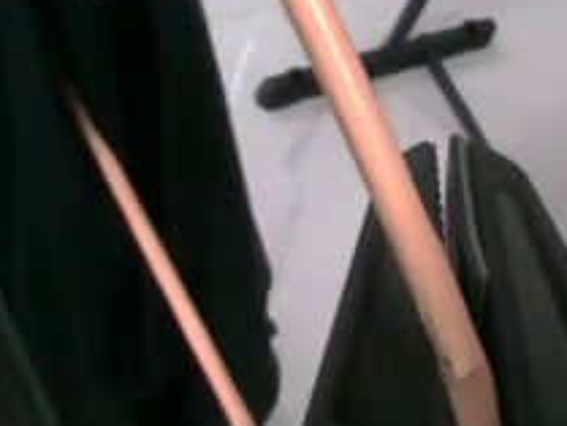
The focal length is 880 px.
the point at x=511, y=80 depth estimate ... 129.7 cm
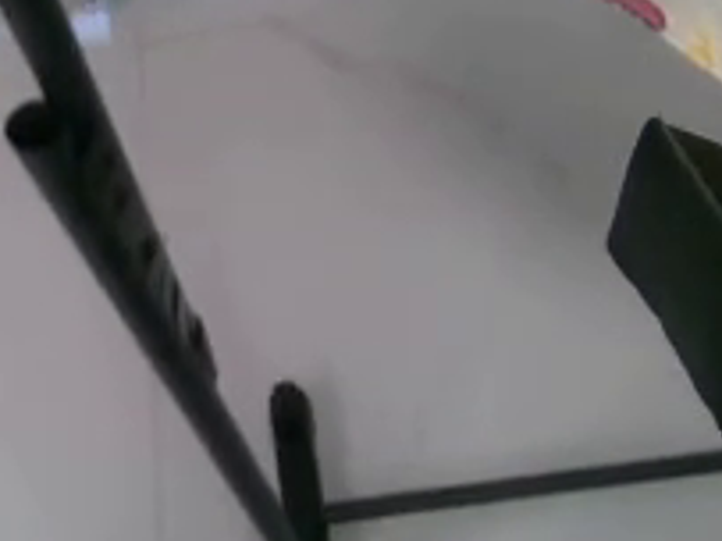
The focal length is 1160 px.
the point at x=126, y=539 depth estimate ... 105.9 cm
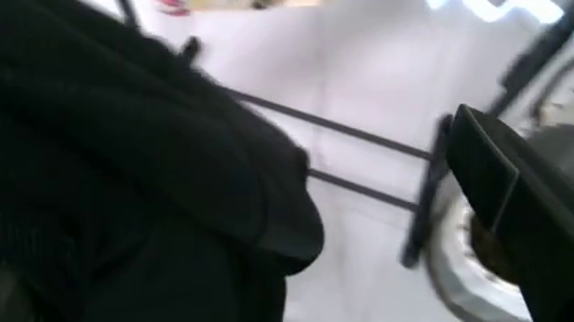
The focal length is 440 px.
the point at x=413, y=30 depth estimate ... 123.7 cm
